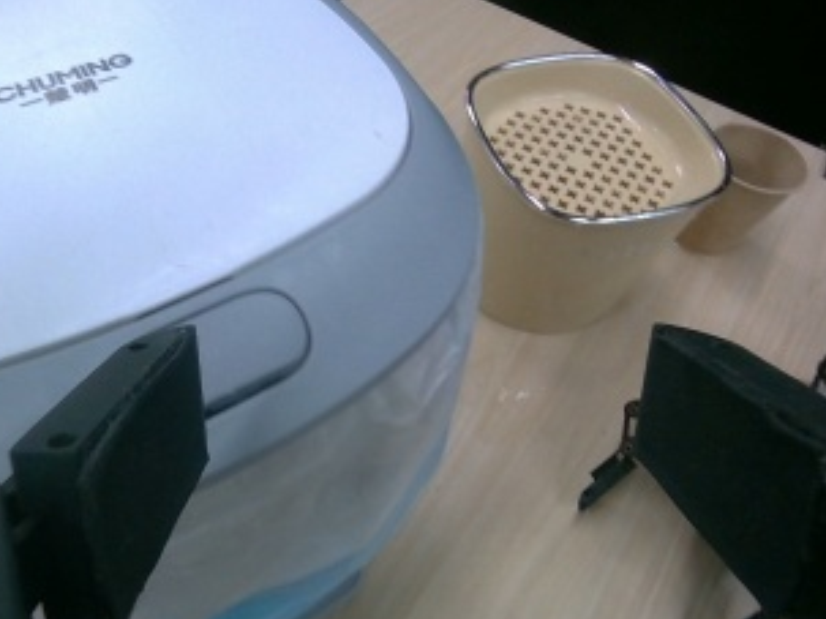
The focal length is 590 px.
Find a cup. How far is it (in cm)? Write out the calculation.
Pixel: (770, 167)
Edge pixels: (727, 249), (769, 131)
Apparent size = sqrt((769 - 727)^2 + (249 - 131)^2) = 125 px
Physical size ≈ 9.0 cm
Depth = focal length * physical size / apparent size = 590 * 9.0 / 125 = 42.5 cm
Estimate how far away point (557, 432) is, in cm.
38.8
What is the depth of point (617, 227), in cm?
32.1
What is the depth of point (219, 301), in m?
0.130
